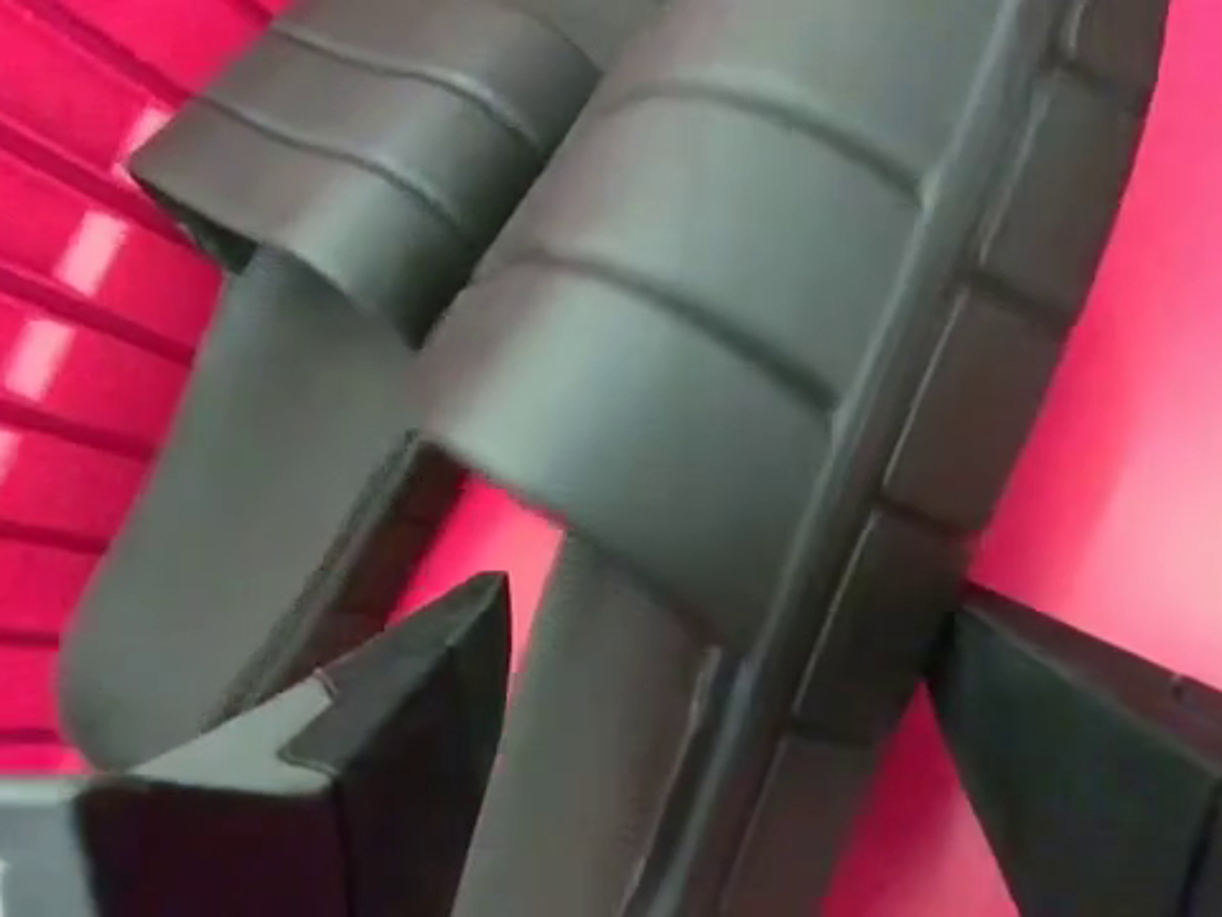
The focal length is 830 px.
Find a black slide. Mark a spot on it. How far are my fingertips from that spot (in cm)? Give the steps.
Where the fingertips would meet: pixel (713, 603), depth ≈ 10.9 cm
Black slide: pixel (739, 357), depth ≈ 8.1 cm
Forward = object depth - fingertip depth = 8.1 - 10.9 = -2.8 cm
Right of the fingertips ≈ 0.0 cm
Down from the fingertips ≈ -2.9 cm
Total distance = √(forward² + right² + down²) = √((-2.8)² + 0.0² + (-2.9)²) = 4.0 cm
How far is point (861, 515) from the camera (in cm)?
8.5
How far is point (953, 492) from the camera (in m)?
0.089
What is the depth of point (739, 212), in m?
0.081
